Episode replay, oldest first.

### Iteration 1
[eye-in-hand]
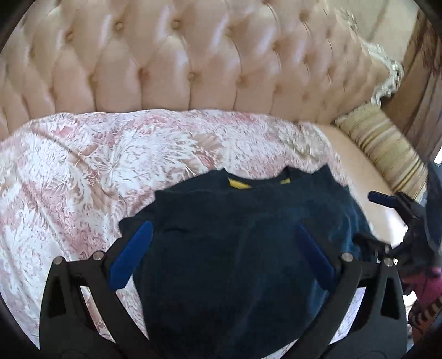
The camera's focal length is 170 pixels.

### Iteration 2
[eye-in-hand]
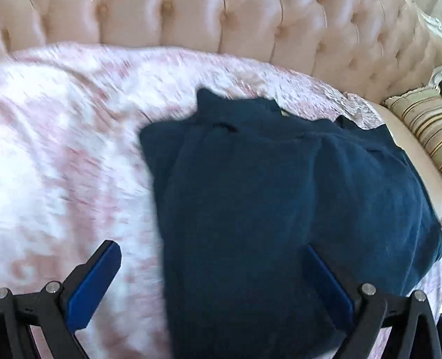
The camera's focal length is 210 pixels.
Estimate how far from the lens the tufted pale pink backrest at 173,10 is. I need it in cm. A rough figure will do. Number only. 32
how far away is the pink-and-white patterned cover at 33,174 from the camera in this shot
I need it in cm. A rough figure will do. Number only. 12
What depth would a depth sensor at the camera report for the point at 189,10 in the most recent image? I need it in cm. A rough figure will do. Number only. 32
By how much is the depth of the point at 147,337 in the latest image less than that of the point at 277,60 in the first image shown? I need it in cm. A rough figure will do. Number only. 28
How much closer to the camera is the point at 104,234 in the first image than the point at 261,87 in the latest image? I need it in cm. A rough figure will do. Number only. 10
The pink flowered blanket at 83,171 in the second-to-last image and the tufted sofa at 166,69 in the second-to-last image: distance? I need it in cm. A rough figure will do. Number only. 28
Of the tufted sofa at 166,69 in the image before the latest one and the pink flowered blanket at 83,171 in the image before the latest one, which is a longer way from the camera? tufted sofa
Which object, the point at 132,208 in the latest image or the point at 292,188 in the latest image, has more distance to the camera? point at 132,208 in the latest image
